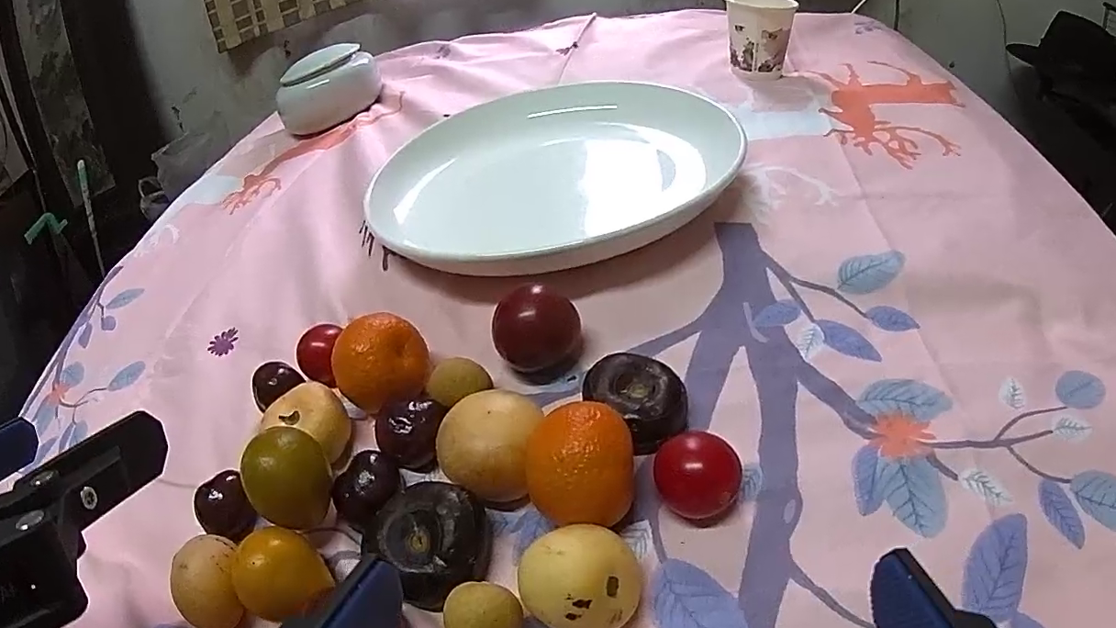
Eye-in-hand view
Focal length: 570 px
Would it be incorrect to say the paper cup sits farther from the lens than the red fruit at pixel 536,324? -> no
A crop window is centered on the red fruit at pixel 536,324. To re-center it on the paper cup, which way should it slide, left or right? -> right
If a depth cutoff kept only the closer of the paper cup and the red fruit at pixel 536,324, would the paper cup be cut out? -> yes
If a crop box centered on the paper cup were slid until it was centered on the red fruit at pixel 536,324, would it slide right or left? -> left
